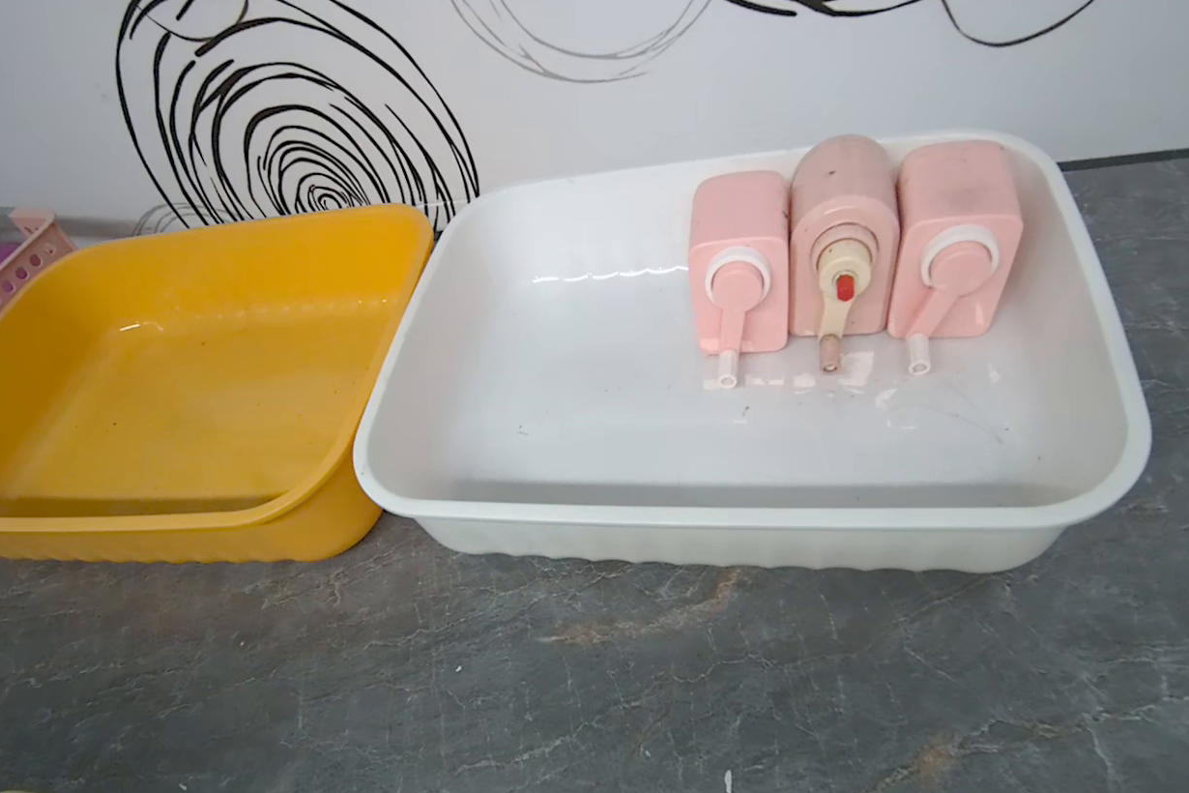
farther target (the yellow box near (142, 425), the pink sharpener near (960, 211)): yellow box
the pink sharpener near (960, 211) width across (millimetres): 56
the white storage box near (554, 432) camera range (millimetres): 401
